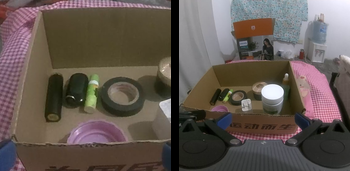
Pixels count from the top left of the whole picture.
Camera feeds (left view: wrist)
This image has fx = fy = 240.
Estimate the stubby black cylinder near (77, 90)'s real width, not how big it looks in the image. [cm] 3.0 cm
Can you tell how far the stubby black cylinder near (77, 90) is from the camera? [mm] 342 mm
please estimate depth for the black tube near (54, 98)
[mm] 329 mm
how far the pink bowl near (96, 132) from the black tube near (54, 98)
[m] 0.079 m
